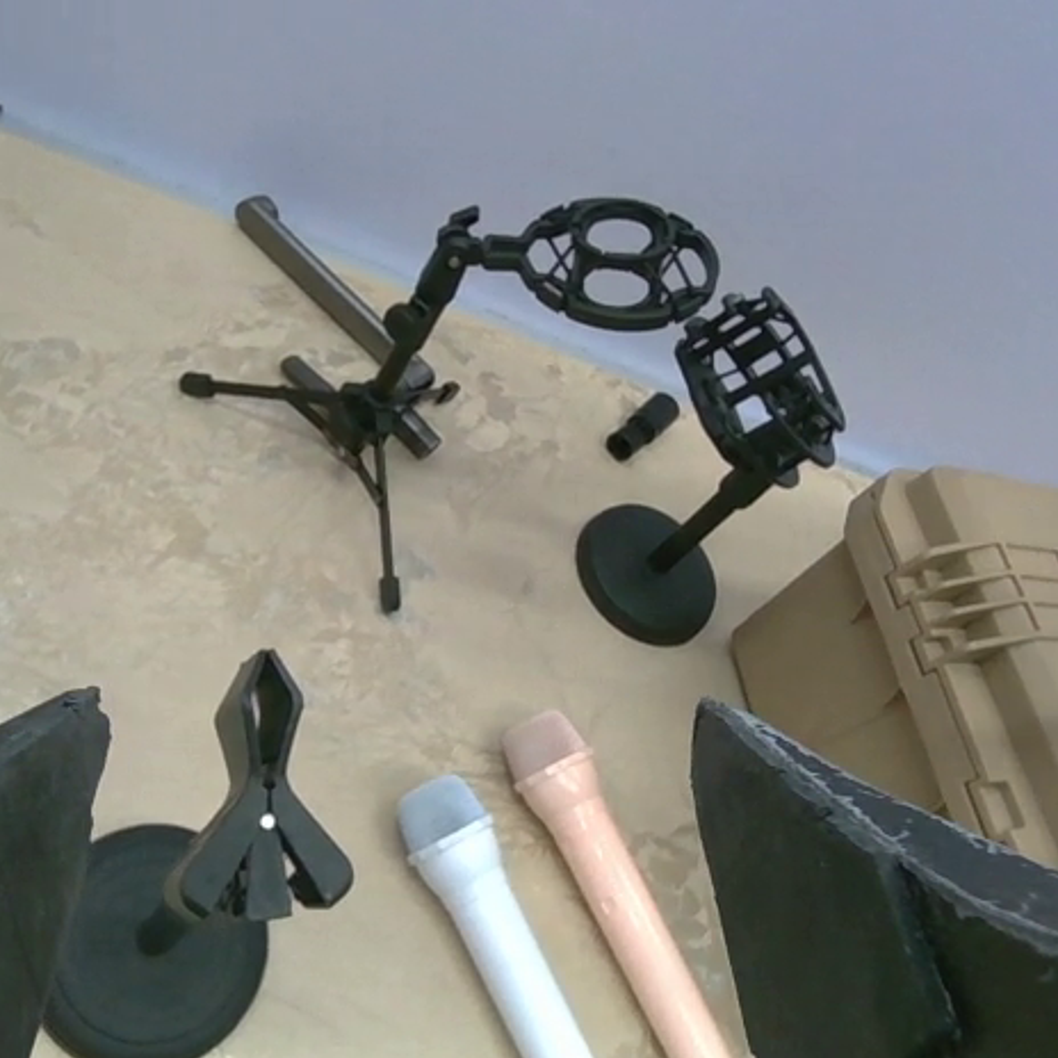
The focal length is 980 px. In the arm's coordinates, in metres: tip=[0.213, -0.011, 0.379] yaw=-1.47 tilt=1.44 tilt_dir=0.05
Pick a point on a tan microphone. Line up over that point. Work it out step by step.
Tan microphone: at (548, 753)
Where the gripper would land: (122, 1034)
Error right in the picture ≈ 0.204 m
Error up in the picture ≈ 0.154 m
Picture right, in the arm's axes = (cos(yaw), sin(yaw)) = (cos(-1.47), sin(-1.47)) = (0.101, -0.995)
Picture up, in the arm's axes = (-sin(yaw), cos(yaw)) = (0.995, 0.101)
Move = error right · picture right + error up · picture up = 0.204 · (0.101, -0.995) + 0.154 · (0.995, 0.101) = (0.174, -0.187) m
Goal = tip + move = (0.213, -0.011) + (0.174, -0.187) = (0.387, -0.198) m
Length of the move = √(0.174² + (-0.187)²) = 0.255 m
Already lined up (within 0.02 m)? 0.255 ≥ 0.02, so no
